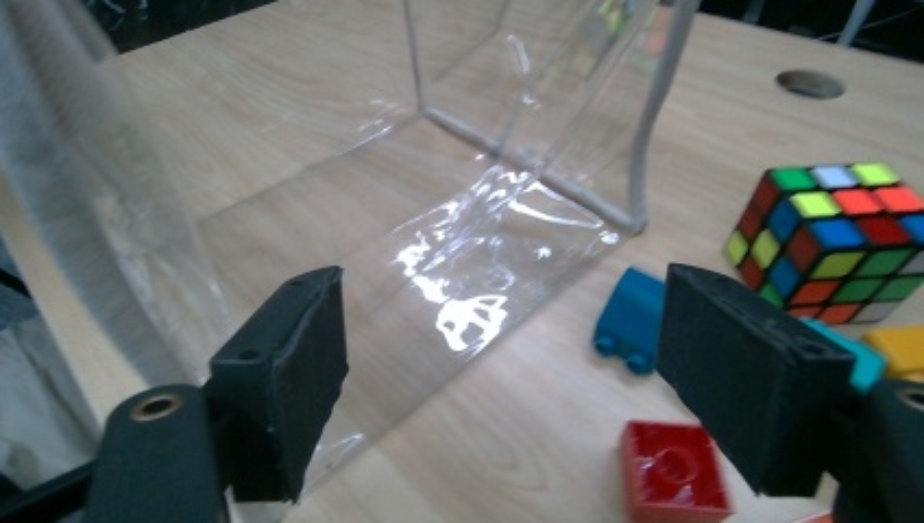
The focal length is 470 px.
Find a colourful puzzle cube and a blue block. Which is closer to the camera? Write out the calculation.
Colourful puzzle cube: pixel (827, 242), depth ~ 19.2 cm
Blue block: pixel (626, 332), depth ~ 21.3 cm
Comparison: 19.2 < 21.3
Answer: colourful puzzle cube
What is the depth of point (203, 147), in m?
0.364
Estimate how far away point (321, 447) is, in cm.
20.3
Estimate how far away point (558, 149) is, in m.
0.338
